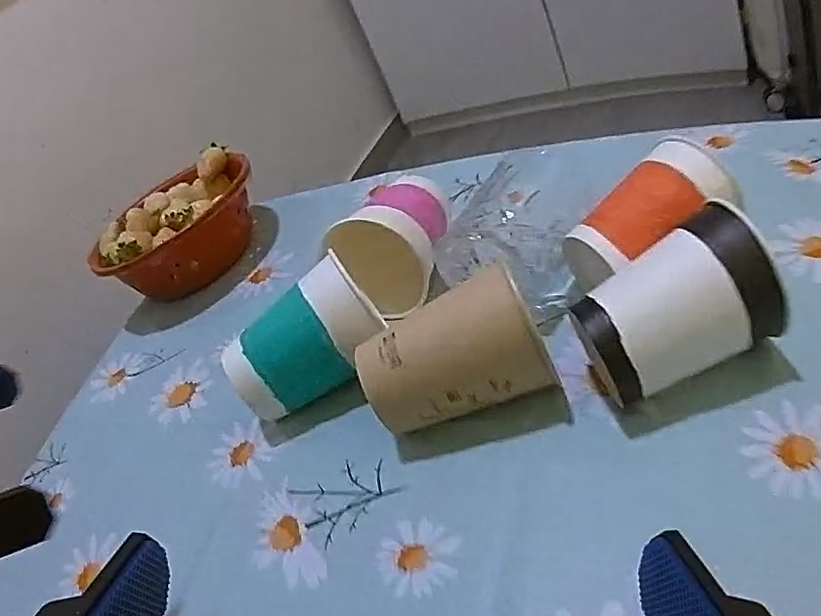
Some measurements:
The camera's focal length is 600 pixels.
Question: If a tool must reach the brown cup seen at [461, 363] from the side not facing the teal-sleeved cup seen at [300, 349], is that right or left, from the camera's view?
a) left
b) right
Answer: b)

Question: If this photo were rotated 180 degrees, which would then sit nearer the bottom edge, the orange cup seen at [653, 197] or the brown cup seen at [461, 363]?
a) the orange cup
b) the brown cup
Answer: a)

Question: In the horizontal range covered by the brown cup seen at [461, 363] and the orange cup seen at [653, 197], is the orange cup seen at [653, 197] at the right or left end?
a) left
b) right
Answer: b)

Question: Which way, left or right in the camera view, would the pink cup seen at [393, 235] need to slide to close the horizontal gap with the orange cup seen at [653, 197]?
a) right
b) left
Answer: a)

